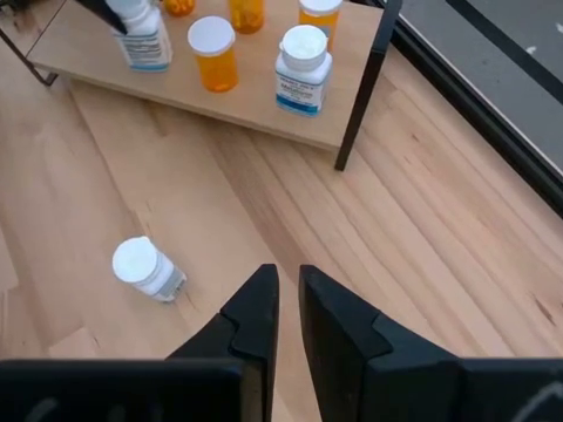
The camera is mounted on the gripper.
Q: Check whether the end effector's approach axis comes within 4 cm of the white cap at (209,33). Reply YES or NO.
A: NO
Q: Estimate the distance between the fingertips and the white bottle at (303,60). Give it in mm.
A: 270
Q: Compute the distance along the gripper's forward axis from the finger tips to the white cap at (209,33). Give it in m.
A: 0.310
